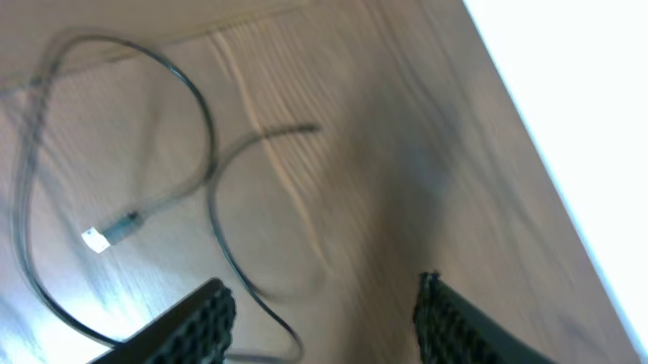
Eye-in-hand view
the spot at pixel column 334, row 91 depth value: 38 centimeters
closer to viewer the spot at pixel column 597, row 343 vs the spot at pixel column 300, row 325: the spot at pixel column 300, row 325
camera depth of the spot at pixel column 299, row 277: 34 centimeters
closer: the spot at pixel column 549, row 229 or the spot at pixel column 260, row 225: the spot at pixel column 260, row 225
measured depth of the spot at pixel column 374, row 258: 36 centimeters
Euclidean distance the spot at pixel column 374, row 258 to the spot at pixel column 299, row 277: 9 centimeters
